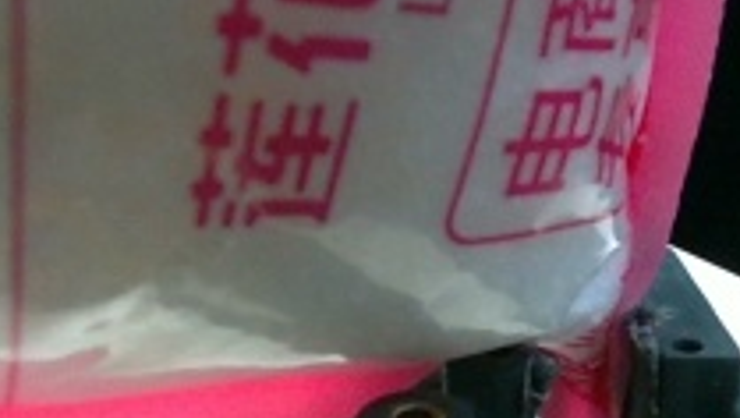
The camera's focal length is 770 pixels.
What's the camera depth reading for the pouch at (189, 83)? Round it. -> 5 centimetres.
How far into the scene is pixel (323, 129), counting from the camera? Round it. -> 6 centimetres.
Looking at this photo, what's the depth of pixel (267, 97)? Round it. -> 5 centimetres.
